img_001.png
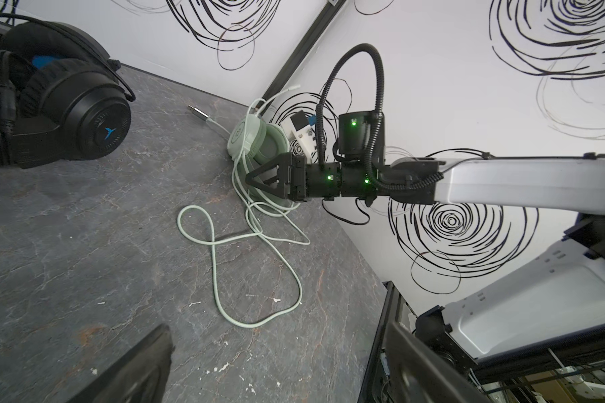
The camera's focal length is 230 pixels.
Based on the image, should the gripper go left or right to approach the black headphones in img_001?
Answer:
Left.
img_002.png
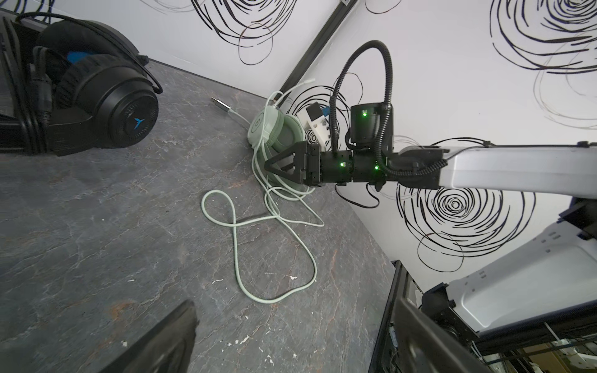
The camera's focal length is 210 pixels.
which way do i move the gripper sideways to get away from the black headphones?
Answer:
Right.
